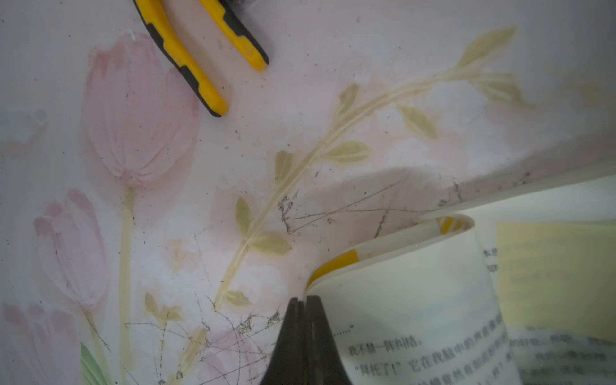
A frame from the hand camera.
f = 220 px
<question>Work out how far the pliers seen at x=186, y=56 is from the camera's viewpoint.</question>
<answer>Around 13.7 centimeters.</answer>
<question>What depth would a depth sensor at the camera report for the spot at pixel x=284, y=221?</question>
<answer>I'd say 14.9 centimeters.</answer>
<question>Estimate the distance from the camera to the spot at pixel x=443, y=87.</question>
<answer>Its depth is about 12.1 centimeters.</answer>
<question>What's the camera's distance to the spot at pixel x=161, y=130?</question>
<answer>Looks like 16.3 centimeters.</answer>
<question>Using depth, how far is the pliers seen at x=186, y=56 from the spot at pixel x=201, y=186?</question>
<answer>It comes to 8.1 centimeters.</answer>
